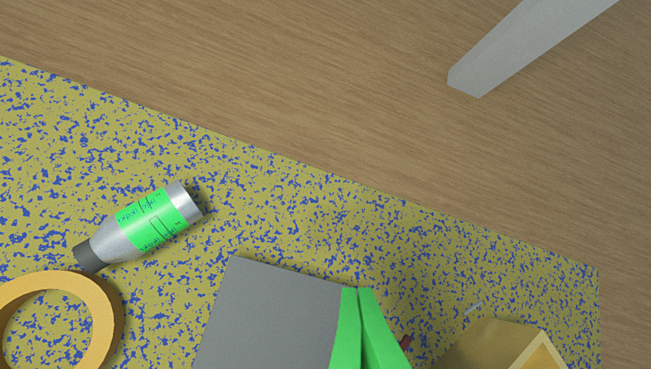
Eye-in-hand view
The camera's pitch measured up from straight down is 21 degrees.
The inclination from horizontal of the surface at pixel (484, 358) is 90 degrees.
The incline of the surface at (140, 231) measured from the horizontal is 23 degrees.
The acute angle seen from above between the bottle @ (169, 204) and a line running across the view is 37 degrees.
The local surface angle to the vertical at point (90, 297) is 90 degrees.
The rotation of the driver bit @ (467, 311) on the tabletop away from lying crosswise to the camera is 26 degrees.
